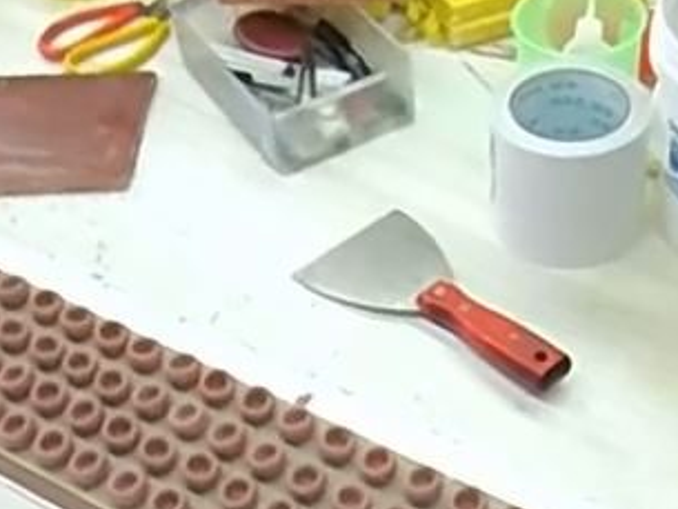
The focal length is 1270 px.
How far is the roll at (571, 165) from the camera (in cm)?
88.6
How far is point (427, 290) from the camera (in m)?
0.84
